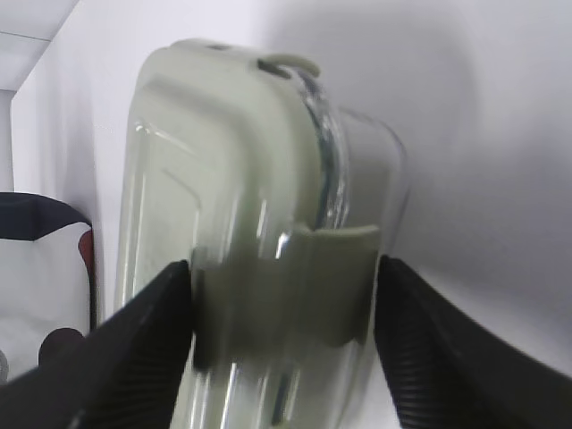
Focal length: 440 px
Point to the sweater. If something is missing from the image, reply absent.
absent

Locate the lunch box and estimate the distance from the camera (centimeters). If something is missing from the image, reply absent.
<241, 197>, 10.0 centimetres

